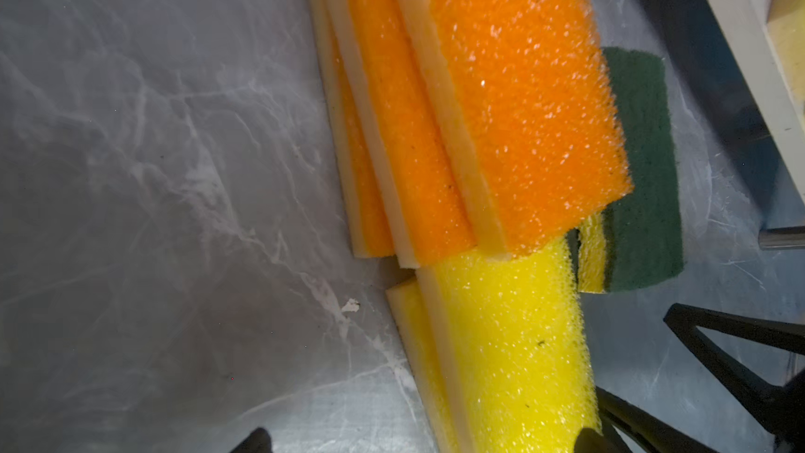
which direction does the green-topped sponge at (629, 252) need to be dragged to reach the yellow sponge at (505, 314), right or left? Answer: left
Moving 2 cm along the pointing direction, do the gripper's fingertips undershoot the yellow sponge at (505, 314)? Answer: Yes
Picture the gripper moving 10 cm forward the way it points: would its fingertips end up short of the green-topped sponge at (629, 252)? Answer: No
Based on this camera view, which vertical direction (up or down) moves the gripper toward the yellow sponge at (505, 314)? Answer: up
